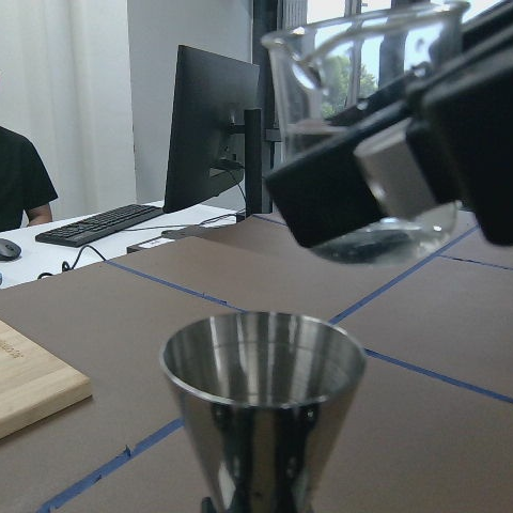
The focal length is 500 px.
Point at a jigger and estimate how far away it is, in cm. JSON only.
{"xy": [265, 382], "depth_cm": 15.8}
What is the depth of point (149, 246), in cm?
101.7
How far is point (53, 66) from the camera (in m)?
2.424
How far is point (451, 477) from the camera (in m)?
0.353
